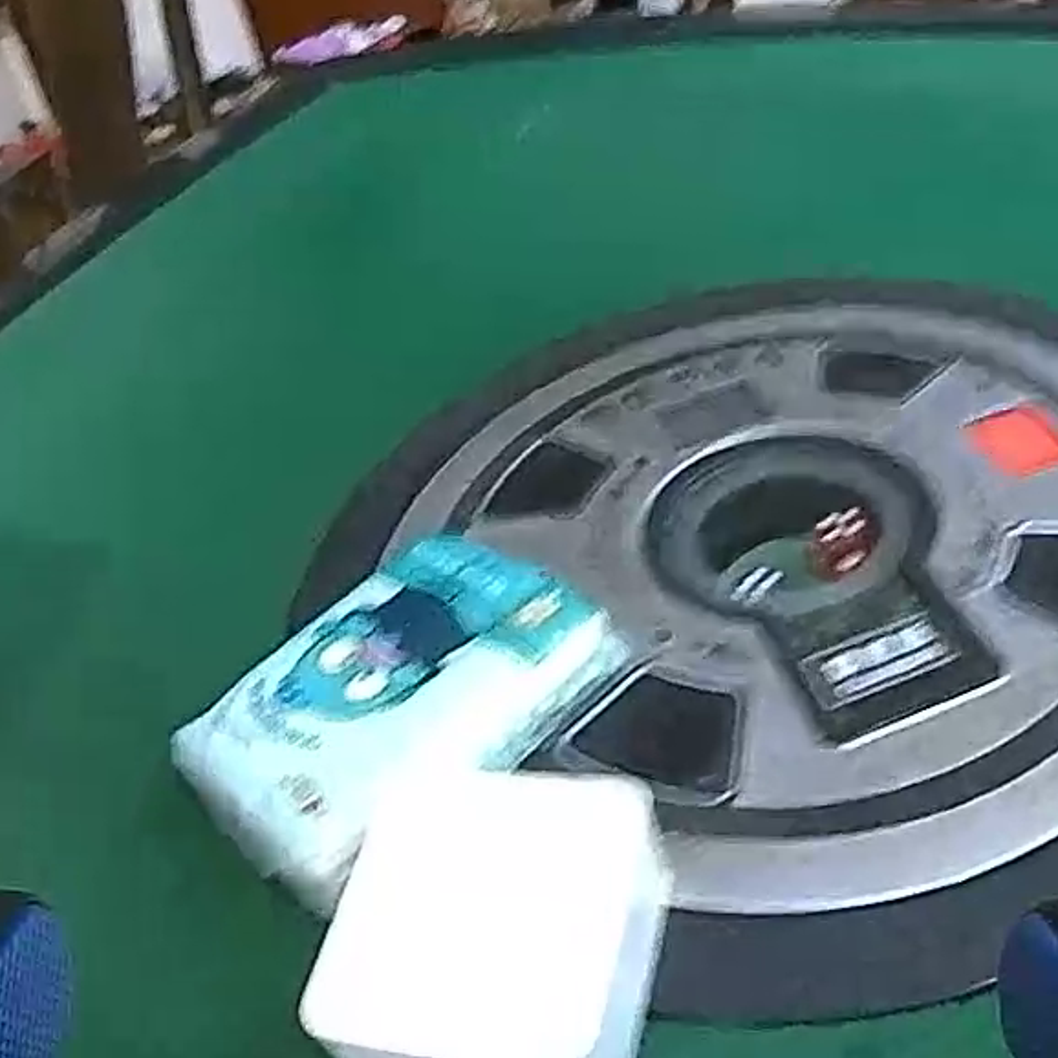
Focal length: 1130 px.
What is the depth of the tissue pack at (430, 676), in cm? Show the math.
Physical span ≈ 8.0 cm
Opposite edges: (233, 838), (554, 575)
Apparent span = √((554 − 233)² + (838 − 575)²) = 415 px
Depth = focal length × physical span ÷ apparent span = 1130 × 8.0 ÷ 415 = 21.8 cm
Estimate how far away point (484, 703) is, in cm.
20.0
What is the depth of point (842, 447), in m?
0.261
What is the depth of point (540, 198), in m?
0.428
